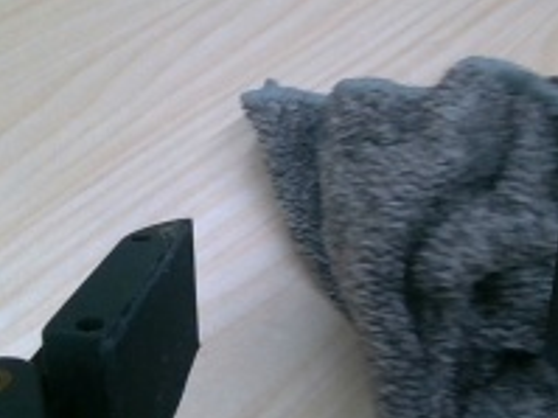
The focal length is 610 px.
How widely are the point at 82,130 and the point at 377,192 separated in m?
0.117

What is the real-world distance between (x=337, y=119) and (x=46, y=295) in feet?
0.341

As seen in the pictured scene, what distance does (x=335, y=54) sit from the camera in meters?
0.243

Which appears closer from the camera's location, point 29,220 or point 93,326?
point 93,326

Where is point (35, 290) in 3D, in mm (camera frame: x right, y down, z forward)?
(-75, 25, 192)

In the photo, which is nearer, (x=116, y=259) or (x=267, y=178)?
(x=116, y=259)

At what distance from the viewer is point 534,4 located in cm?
25.7

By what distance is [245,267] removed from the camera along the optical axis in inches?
7.62

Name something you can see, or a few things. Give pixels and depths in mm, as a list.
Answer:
- cloth (458, 245): 159 mm

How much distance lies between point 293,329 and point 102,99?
116 mm

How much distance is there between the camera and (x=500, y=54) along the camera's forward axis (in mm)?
241

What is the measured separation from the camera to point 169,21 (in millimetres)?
256

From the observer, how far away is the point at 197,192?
210 mm

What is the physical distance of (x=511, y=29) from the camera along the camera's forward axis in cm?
24.9

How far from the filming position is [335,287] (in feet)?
0.604

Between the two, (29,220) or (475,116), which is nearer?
(475,116)

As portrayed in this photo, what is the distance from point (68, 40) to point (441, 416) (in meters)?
0.199

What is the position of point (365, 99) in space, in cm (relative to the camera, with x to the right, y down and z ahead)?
(2.6, -3.2, 18.0)
